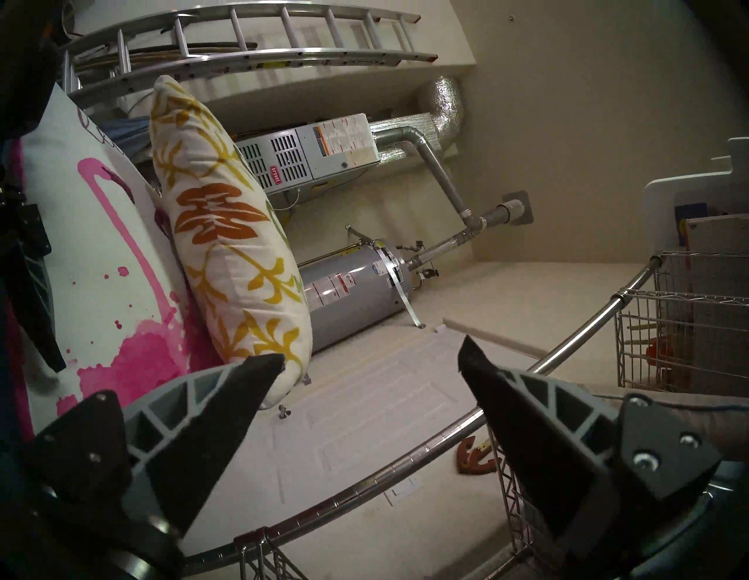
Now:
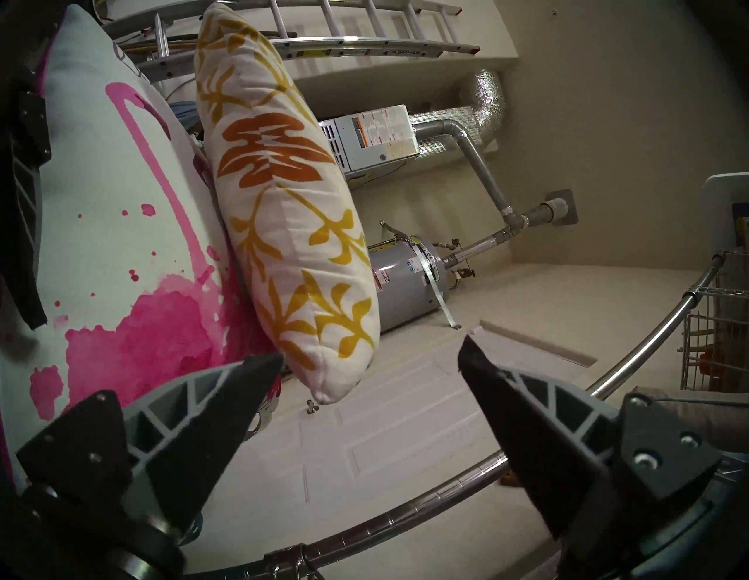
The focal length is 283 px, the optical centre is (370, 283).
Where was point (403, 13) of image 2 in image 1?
[362, 22]
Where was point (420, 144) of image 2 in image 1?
[381, 151]
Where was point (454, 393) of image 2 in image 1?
[419, 389]
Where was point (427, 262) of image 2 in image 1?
[392, 265]
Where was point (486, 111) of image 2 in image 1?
[444, 117]
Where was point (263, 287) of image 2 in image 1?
[214, 323]
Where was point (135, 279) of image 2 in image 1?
[119, 327]
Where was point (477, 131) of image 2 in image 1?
[436, 137]
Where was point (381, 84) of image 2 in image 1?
[342, 93]
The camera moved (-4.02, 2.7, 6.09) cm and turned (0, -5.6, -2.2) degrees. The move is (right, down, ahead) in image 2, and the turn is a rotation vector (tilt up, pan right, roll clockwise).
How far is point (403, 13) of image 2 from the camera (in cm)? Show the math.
Same point in image 1: (362, 22)
Lens distortion: too large to triangulate
Depth: about 163.3 cm
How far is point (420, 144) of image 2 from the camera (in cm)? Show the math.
Same point in image 1: (381, 151)
Lens distortion: small
Corrected for the turn = (381, 151) rotated by (0, 5.6, 2.2) degrees = (414, 151)
Disparity in y = 151 - 144 = 7 px, too small to triangulate
Depth: about 200.2 cm
